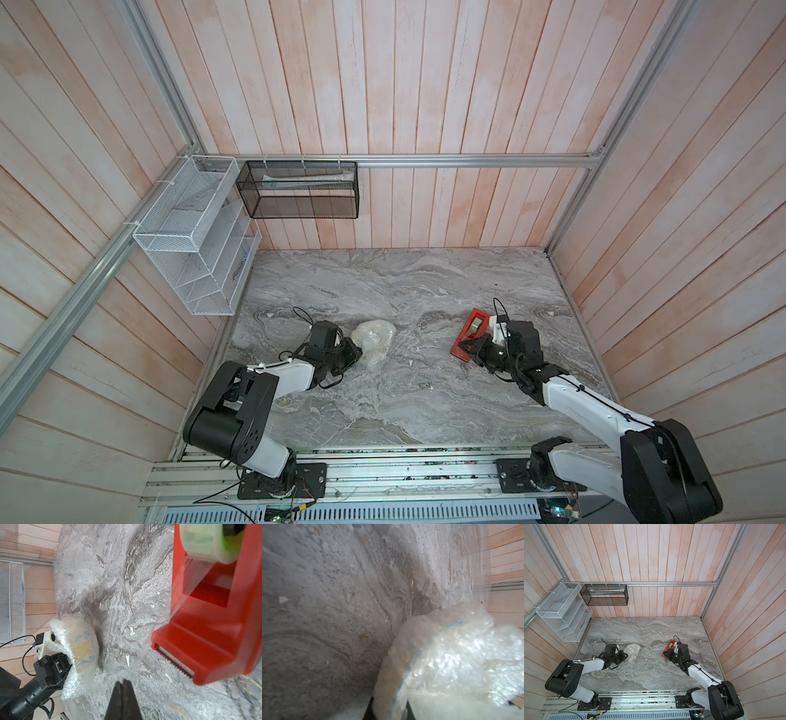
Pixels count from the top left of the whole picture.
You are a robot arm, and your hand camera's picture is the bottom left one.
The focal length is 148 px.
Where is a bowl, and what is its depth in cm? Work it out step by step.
Location: (84, 649)
Endpoints: (61, 619), (87, 691)
Apparent size = √((87 − 61)² + (691 − 619)²) = 77 px
Real size ≈ 15.1 cm
Depth = focal length × real size ÷ apparent size = 148 × 15.1 ÷ 77 = 29.0 cm
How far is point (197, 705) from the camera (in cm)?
15.7
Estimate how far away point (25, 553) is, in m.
0.731
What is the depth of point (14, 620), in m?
0.641
